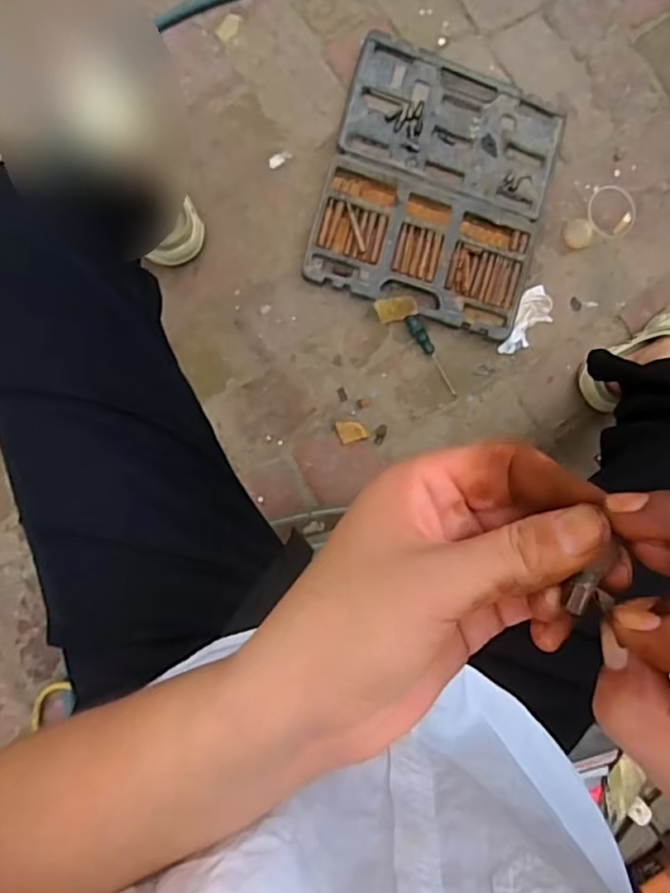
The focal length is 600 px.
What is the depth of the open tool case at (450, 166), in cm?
93.2
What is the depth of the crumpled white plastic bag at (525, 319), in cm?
99.1
